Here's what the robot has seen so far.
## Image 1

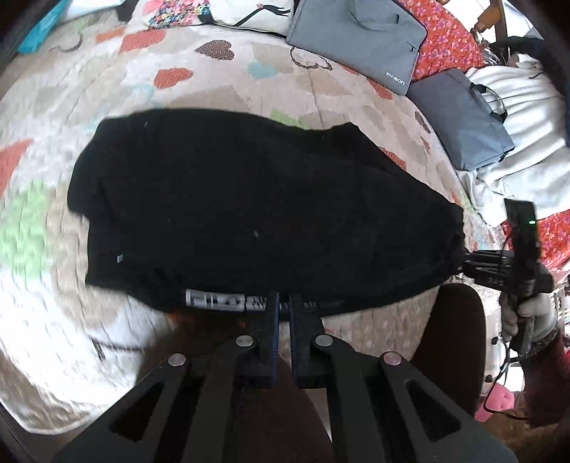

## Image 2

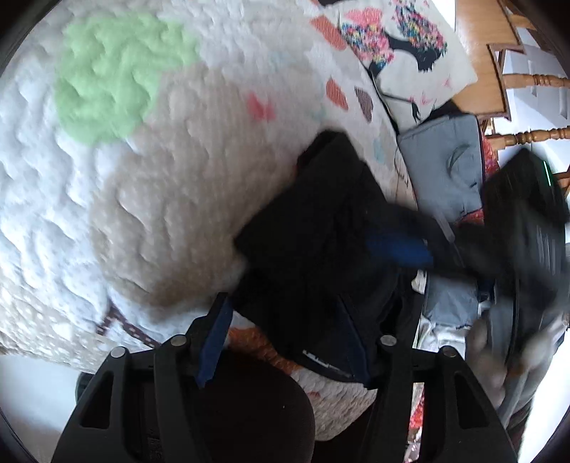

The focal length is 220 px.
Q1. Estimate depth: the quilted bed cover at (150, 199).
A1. 8.3 centimeters.

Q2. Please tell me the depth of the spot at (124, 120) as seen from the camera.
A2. 6.8 centimeters.

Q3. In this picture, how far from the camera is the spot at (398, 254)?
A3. 15.5 centimeters.

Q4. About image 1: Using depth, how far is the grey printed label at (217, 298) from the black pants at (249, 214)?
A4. 6.8 centimeters.

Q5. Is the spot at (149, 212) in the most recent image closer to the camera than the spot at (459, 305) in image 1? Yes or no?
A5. Yes.

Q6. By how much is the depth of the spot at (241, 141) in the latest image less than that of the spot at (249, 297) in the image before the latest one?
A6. 4.6 centimeters.

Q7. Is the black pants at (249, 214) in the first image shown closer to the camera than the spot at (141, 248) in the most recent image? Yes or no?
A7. No.

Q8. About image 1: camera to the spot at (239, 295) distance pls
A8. 16.1 centimeters.

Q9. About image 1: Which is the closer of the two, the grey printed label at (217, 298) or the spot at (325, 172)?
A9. The grey printed label at (217, 298).

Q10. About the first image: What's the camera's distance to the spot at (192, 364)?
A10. 6.3 centimeters.

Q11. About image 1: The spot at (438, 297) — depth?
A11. 27.2 centimeters.

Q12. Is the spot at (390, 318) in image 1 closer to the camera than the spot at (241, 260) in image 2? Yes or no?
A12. No.

